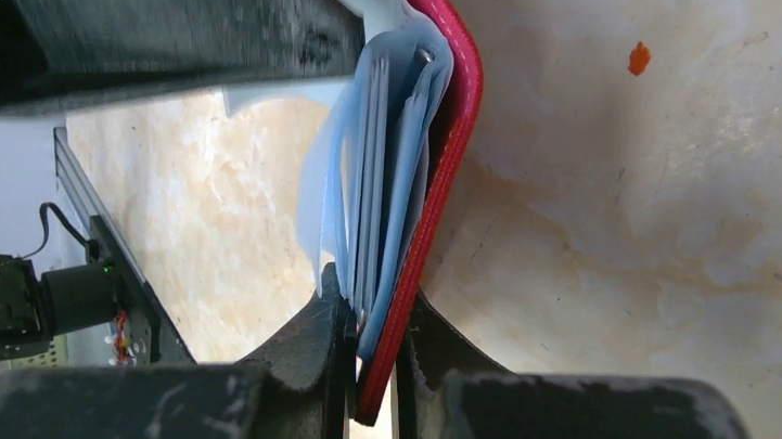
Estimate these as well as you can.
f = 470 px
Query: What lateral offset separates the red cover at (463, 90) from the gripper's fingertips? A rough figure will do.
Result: 2 cm right.
